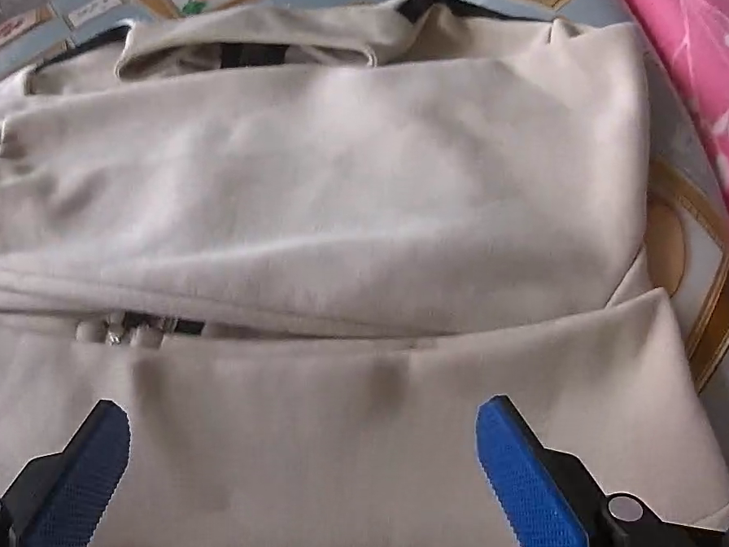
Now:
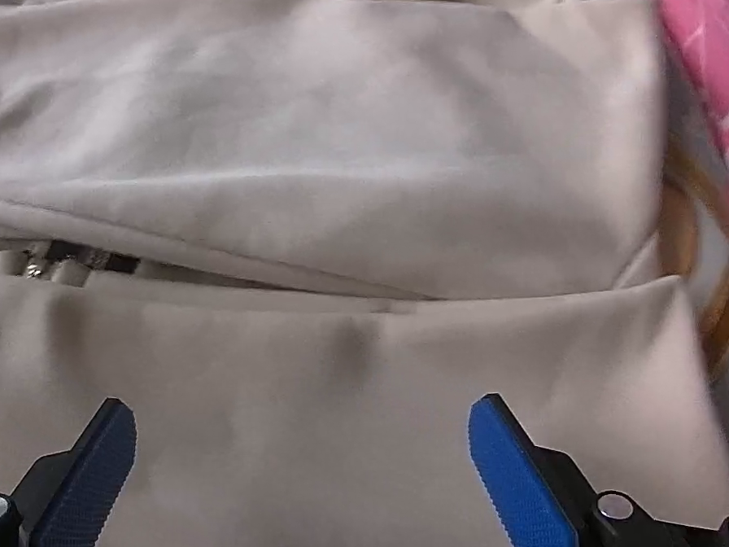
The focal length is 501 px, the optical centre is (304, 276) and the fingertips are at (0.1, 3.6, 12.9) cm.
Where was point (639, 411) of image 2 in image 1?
[631, 414]
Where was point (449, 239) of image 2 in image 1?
[458, 282]
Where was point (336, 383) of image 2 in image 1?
[374, 411]
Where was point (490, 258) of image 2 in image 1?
[493, 294]
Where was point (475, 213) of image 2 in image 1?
[478, 257]
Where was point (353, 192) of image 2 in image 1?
[375, 250]
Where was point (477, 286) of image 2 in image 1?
[484, 319]
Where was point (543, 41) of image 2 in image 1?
[534, 84]
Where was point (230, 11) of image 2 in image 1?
[255, 92]
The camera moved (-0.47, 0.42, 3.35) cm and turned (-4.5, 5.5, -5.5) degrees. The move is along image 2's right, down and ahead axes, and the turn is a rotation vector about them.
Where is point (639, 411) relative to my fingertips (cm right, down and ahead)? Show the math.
Match in image 1: (631, 414)
Lens distortion: significant, but it mostly cancels in the depth
Without the rotation = (631, 414) rotated by (4.5, -5.5, 5.5) degrees = (549, 392)
Parallax in x = 549 - 639 = -90 px
Pixels from centre = 549 - 304 = 245 px
Depth = (focal length * move right - pixels from centre * move ahead) / parallax = (501 * (-0.47) - 245 * 3.35) / (-90) = (-235.47 - 820.75) / (-90) = -1056.22 / (-90) = 11.7 cm
Right of the camera ≈ 9.7 cm
Down from the camera ≈ 3.9 cm
From the fingertips = (right, down, depth) - fingertips = (9.7, 3.9, 11.7) - (0.1, 3.6, 12.9) = (9.6, 0.3, -1.2) cm
Is that point where the fingertips would close? no
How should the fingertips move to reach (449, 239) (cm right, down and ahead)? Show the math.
Match in image 1: (458, 282)
Lens distortion: small
Without the rotation = (458, 282) rotated by (4.5, -5.5, 5.5) degrees = (408, 255)
Parallax in x = 408 - 449 = -41 px
Pixels from centre = 408 - 304 = 104 px
Depth = (focal length * move right - pixels from centre * move ahead) / parallax = (501 * (-0.47) - 104 * 3.35) / (-41) = (-235.47 - 348.4) / (-41) = -583.87 / (-41) = 14.2 cm
Right of the camera ≈ 4.3 cm
Down from the camera ≈ -1.1 cm
From the fingertips = (right, down, depth) - fingertips = (4.3, -1.1, 14.2) - (0.1, 3.6, 12.9) = (4.2, -4.7, 1.3) cm
Is that point where the fingertips would close? no
